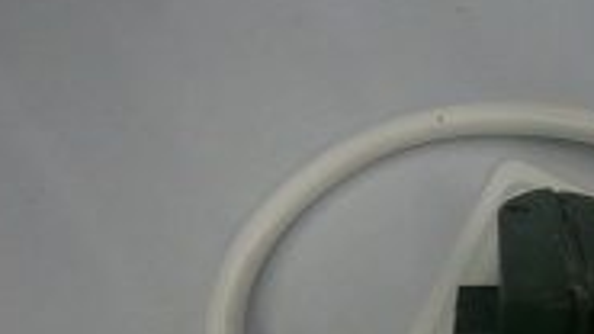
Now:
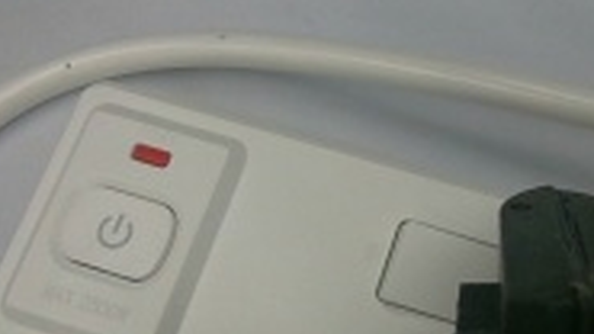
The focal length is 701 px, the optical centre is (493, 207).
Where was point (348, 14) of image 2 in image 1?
out of view
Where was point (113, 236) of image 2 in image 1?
hidden
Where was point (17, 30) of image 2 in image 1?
[377, 69]
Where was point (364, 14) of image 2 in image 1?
out of view
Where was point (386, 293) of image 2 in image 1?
out of view
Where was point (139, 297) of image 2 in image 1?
out of view
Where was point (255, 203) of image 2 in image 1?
out of view
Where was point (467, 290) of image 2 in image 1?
on the gripper
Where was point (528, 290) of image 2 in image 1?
on the gripper
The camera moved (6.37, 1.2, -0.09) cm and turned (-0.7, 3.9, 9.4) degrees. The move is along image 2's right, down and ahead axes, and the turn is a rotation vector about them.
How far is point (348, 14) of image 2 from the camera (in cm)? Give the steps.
In image 1: out of view, so can't triangulate
Estimated depth ≈ 15.2 cm
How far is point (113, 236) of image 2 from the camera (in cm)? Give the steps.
In image 1: hidden, so can't triangulate
Estimated depth ≈ 11.3 cm
